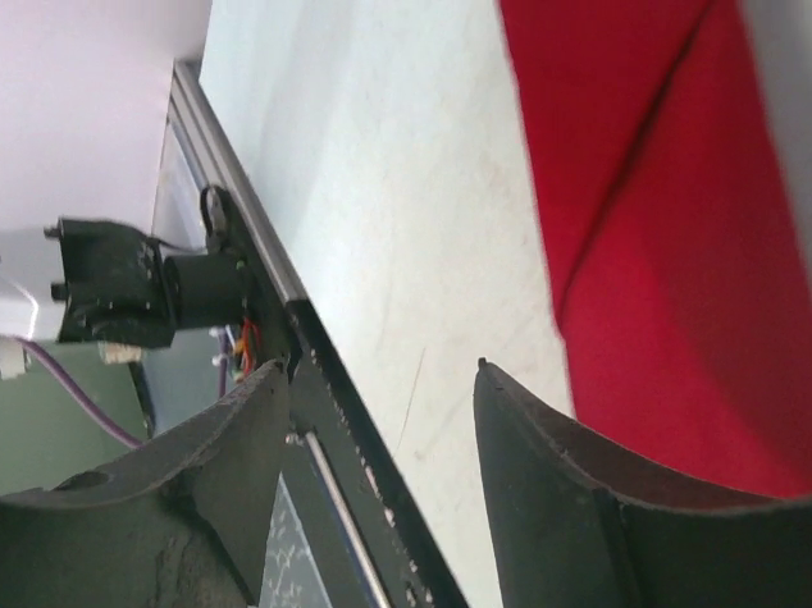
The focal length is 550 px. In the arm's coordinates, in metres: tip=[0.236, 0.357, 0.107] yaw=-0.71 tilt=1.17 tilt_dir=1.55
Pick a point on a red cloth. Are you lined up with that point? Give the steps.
Red cloth: pixel (696, 352)
Going straight down, the gripper lands at: (577, 341)
Error right in the image: about 0.038 m
Error up in the image: about 0.001 m
Image right, in the arm's axes = (cos(yaw), sin(yaw)) = (cos(-0.71), sin(-0.71)) = (0.758, -0.652)
Image up, in the arm's axes = (-sin(yaw), cos(yaw)) = (0.652, 0.758)
Move = error right * image right + error up * image up = 0.038 * (0.758, -0.652) + 0.001 * (0.652, 0.758) = (0.029, -0.024) m
New position = tip + move = (0.236, 0.357) + (0.029, -0.024) = (0.265, 0.333) m
Length of the move = sqrt(0.029^2 + (-0.024)^2) = 0.038 m
Lined up (within 0.02 m)? 0.038 >= 0.02, so no
